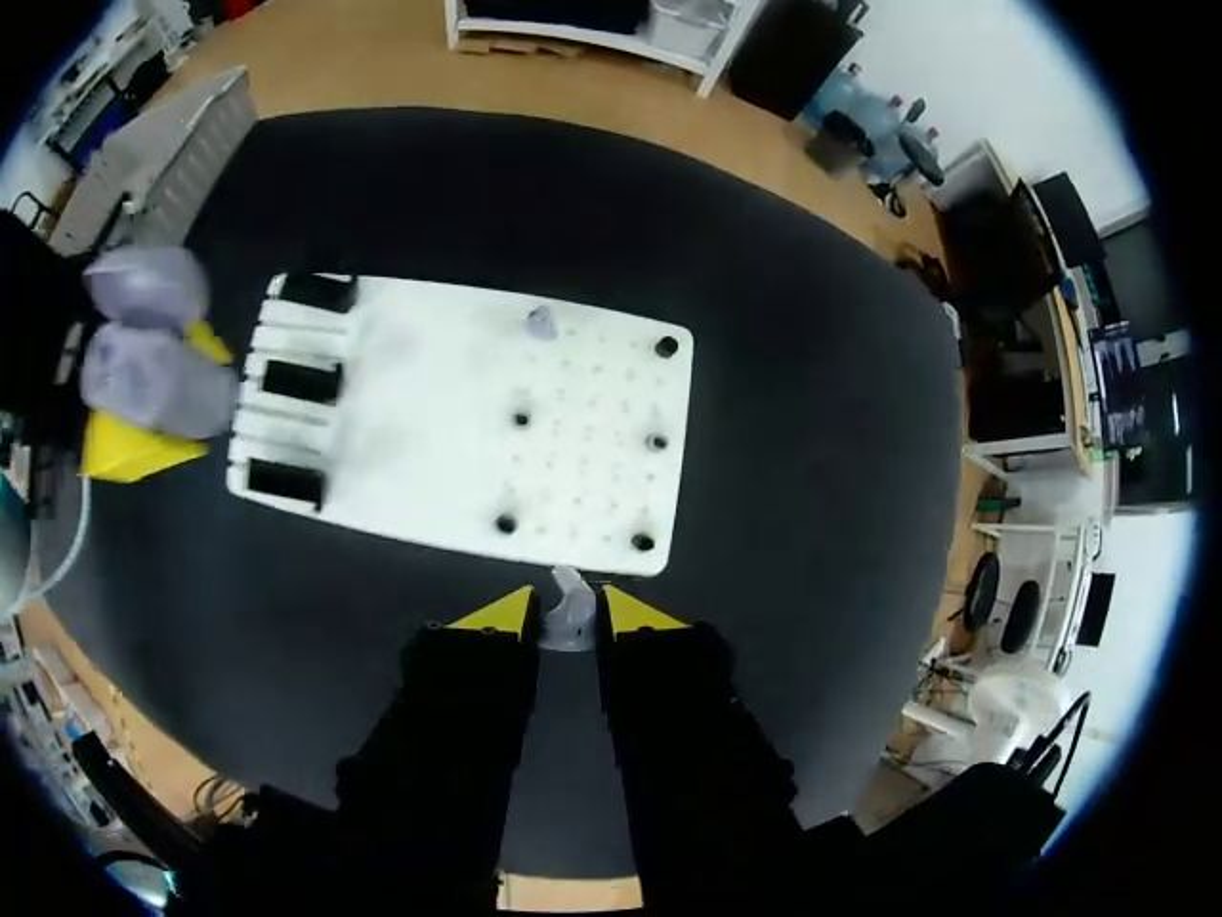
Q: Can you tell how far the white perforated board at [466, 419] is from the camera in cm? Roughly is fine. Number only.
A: 23
